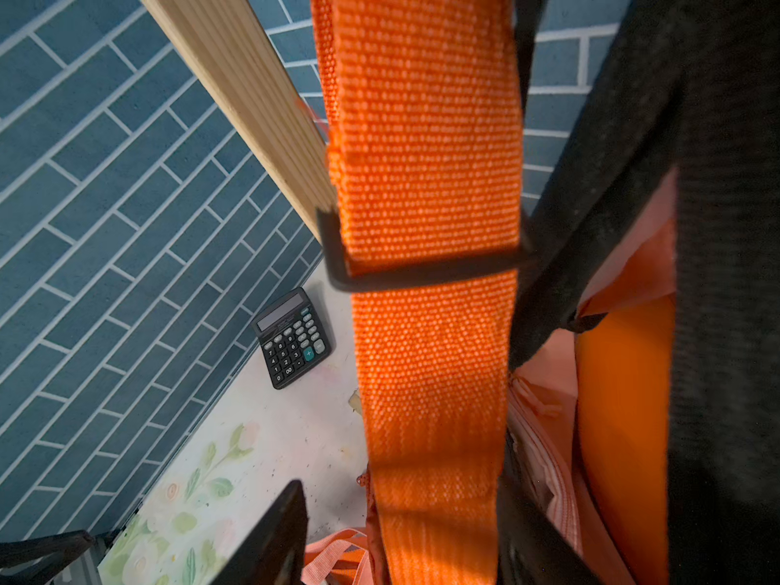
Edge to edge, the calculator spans 118 millimetres.
